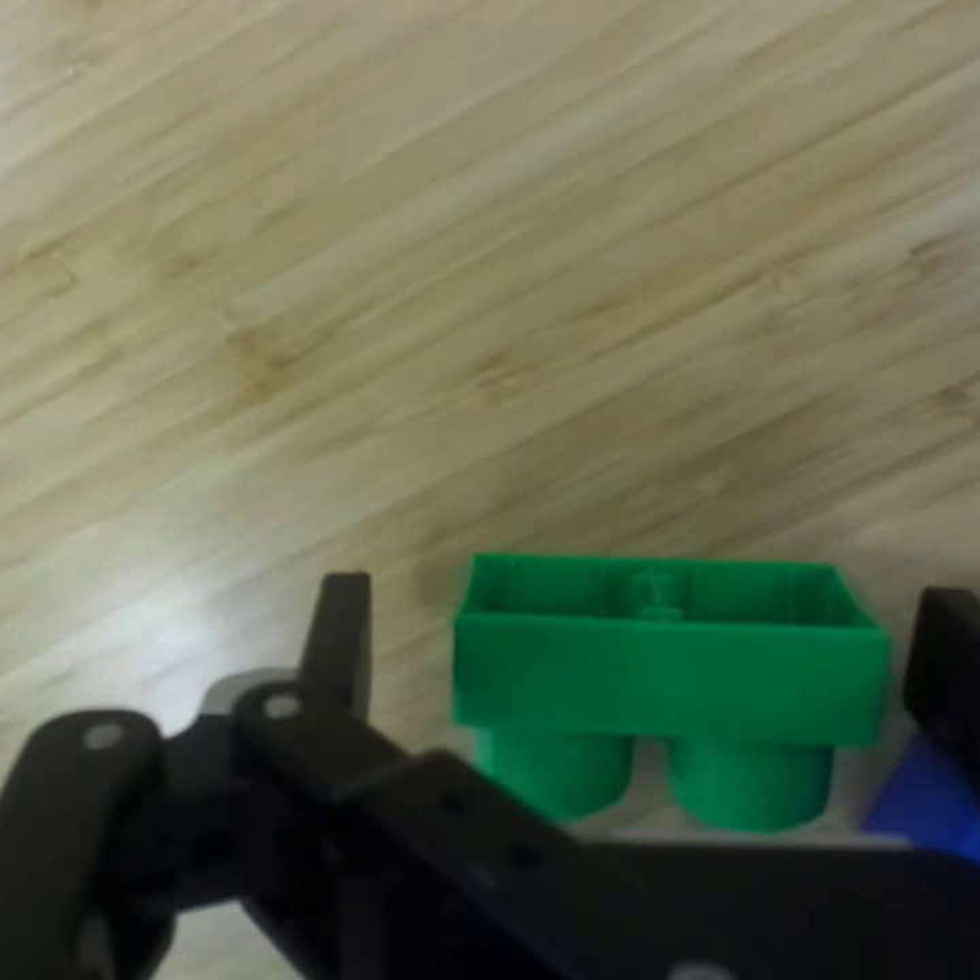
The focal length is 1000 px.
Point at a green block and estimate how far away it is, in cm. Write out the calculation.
Position in the image: (719, 655)
Edges: (454, 687), (882, 699)
Apparent size = sqrt((882 - 454)**2 + (699 - 687)**2) = 428 px
True size ~ 5.8 cm
Depth = focal length * true size / apparent size = 1000 * 5.8 / 428 = 13.6 cm
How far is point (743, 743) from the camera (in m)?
0.14
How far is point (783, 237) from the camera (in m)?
0.16
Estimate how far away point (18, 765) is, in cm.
10.2
